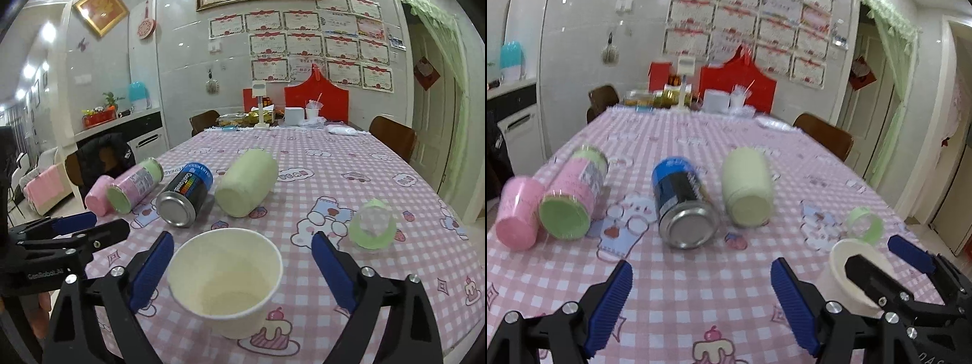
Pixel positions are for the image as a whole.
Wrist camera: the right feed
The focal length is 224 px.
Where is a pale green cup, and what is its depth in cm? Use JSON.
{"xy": [748, 192], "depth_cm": 25.9}
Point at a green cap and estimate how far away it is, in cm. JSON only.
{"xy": [572, 199], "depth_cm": 19.9}
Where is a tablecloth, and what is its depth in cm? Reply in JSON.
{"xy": [684, 288], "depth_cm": 20.5}
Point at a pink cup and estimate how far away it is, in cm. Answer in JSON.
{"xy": [518, 217], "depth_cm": 17.6}
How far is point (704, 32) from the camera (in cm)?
100.9
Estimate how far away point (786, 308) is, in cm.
8.9
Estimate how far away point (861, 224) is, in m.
0.333
